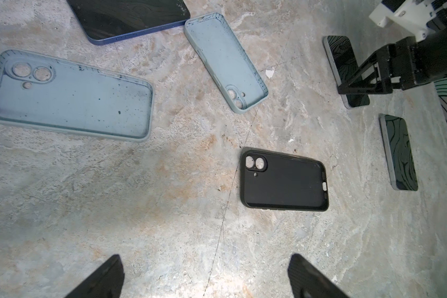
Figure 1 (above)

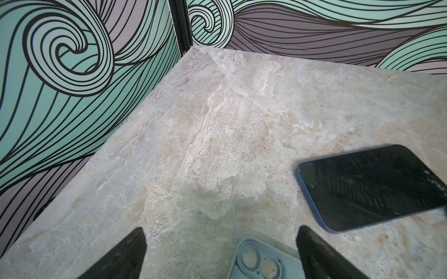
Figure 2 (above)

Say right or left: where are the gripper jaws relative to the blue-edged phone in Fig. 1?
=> right
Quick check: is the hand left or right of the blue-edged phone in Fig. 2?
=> left
